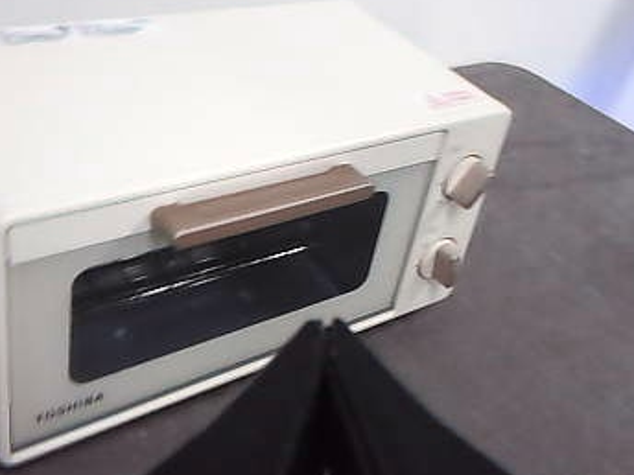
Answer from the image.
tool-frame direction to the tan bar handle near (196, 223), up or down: down
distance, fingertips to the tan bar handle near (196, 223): 0.321 m
